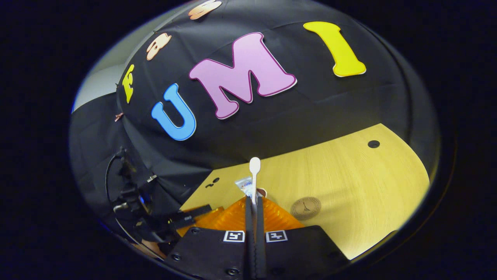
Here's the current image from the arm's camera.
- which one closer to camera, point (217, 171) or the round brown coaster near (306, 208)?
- The round brown coaster near (306, 208)
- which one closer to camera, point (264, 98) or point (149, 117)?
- Point (264, 98)
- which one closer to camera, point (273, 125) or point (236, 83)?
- Point (236, 83)
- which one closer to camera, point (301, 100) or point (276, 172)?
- Point (301, 100)
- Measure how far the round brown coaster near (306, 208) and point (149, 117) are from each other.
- Roughly 963 mm
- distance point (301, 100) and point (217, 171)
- Roughly 703 mm
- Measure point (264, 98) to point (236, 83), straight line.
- Roughly 126 mm
